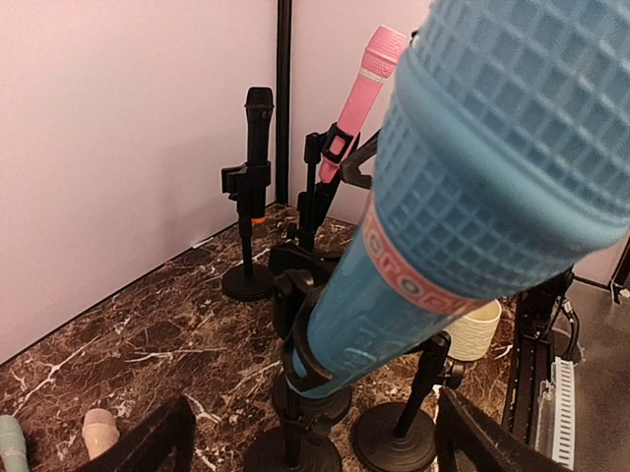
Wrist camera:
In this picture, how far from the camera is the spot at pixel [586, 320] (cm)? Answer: 53.8 centimetres
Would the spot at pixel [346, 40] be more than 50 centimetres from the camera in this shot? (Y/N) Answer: Y
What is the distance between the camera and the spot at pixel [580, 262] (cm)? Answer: 66.8 centimetres
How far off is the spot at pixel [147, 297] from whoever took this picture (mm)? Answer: 602 millimetres
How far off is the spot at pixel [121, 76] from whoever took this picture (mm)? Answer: 510 millimetres
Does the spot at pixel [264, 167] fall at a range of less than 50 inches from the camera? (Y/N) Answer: Y
